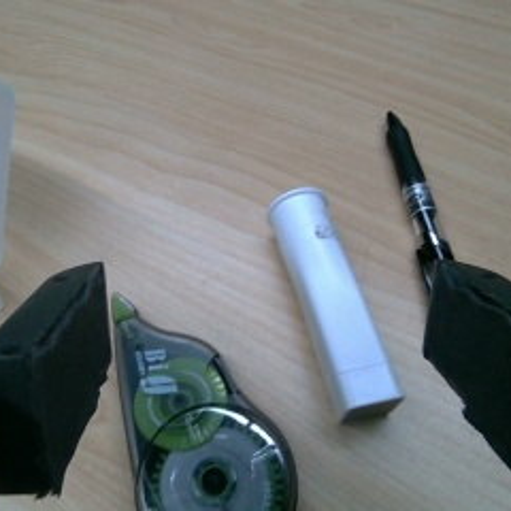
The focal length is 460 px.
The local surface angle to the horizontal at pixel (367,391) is 3°.
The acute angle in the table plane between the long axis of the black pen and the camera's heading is 5°.
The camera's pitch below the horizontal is 54°.
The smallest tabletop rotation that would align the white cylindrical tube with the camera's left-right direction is 77°.
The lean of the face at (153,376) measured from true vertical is 89°.
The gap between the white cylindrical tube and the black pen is 4 cm.
